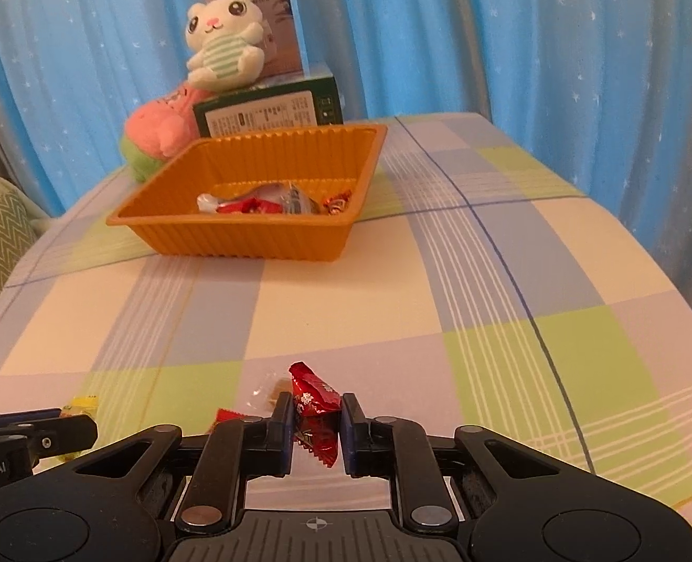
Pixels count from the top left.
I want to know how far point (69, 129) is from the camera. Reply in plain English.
99.0cm.
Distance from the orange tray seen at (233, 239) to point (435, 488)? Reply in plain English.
Estimated: 32.7cm.
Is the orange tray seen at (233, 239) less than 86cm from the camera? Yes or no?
Yes.
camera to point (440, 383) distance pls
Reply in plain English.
It's about 24.4cm away.
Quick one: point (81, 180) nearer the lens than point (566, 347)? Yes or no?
No.
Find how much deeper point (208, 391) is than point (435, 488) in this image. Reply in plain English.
19.6cm, approximately.
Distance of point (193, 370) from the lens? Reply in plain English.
Depth: 27.5cm.
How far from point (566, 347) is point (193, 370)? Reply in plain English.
Roughly 27.7cm in a straight line.
